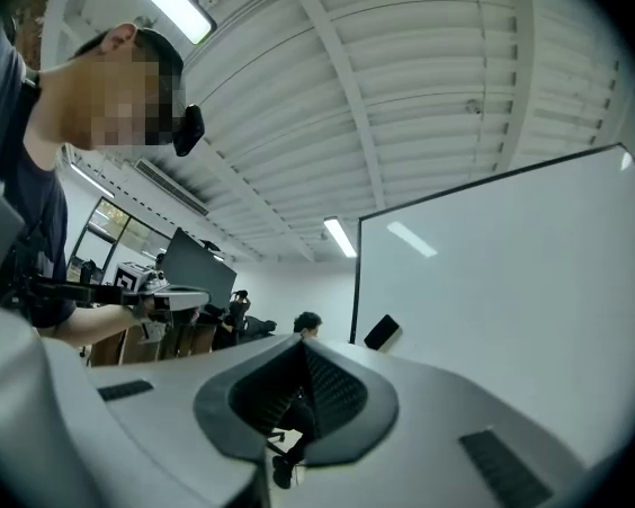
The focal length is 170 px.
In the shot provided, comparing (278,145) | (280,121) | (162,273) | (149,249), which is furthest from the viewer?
(149,249)

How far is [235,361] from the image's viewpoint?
6.8 cm

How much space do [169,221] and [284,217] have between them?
356.2cm

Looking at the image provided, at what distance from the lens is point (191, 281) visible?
123.2cm

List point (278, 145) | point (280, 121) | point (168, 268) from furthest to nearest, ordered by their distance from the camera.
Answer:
point (278, 145)
point (280, 121)
point (168, 268)

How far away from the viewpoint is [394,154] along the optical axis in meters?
1.589

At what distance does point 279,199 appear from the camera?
251.8cm

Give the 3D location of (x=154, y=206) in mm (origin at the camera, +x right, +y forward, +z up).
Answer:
(-3991, 3008, 1149)

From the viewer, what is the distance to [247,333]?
1.356 metres

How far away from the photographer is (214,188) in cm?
234.2

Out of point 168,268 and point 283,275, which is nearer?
point 168,268

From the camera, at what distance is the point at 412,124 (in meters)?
1.242

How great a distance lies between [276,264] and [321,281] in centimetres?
141.5

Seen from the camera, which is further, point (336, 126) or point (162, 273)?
point (336, 126)

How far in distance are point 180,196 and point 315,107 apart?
2.389m

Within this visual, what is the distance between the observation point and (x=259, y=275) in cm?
457.1

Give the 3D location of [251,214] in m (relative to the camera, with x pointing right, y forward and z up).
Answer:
(-1.225, 2.957, 0.737)

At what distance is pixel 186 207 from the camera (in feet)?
7.405

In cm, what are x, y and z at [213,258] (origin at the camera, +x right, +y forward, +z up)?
(-105.8, 153.8, -5.3)

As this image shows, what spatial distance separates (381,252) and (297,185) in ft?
6.307

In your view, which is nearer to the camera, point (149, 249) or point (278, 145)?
point (278, 145)

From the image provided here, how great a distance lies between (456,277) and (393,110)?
1.565 m

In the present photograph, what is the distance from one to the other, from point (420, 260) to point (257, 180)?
2.288 m
